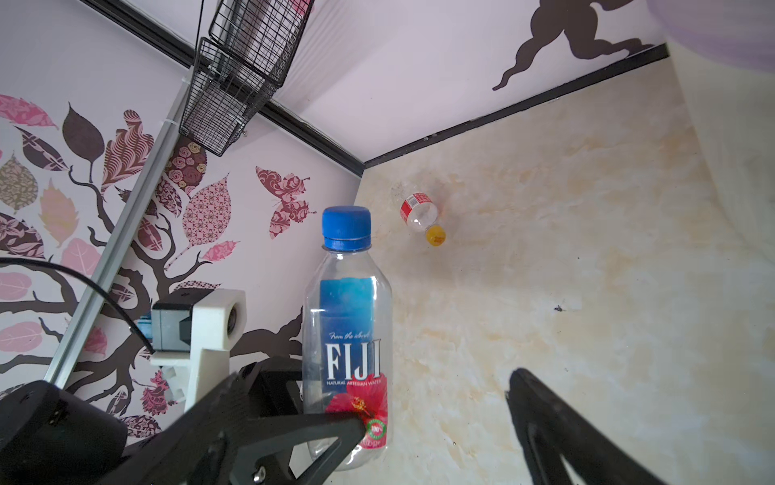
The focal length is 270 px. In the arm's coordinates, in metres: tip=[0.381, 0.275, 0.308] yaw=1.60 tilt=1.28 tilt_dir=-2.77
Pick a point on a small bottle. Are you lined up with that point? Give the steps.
Small bottle: pixel (419, 211)
Where the gripper would land if lowered vertically: (618, 434)
Gap right in the image ≈ -0.140 m
Gap up in the image ≈ 0.303 m
Image right, in the arm's axes = (cos(yaw), sin(yaw)) = (cos(1.60), sin(1.60)) = (-0.029, 1.000)
Image up, in the arm's axes = (-sin(yaw), cos(yaw)) = (-1.000, -0.029)
Move = gap right × image right + gap up × image up = -0.140 × (-0.029, 1.000) + 0.303 × (-1.000, -0.029) = (-0.299, -0.149) m
New position = tip + move = (0.381, 0.275) + (-0.299, -0.149) = (0.082, 0.126) m
Distance to move = √((-0.299)² + (-0.149)²) = 0.334 m
Lined up (within 0.02 m)? 0.334 ≥ 0.02, so no
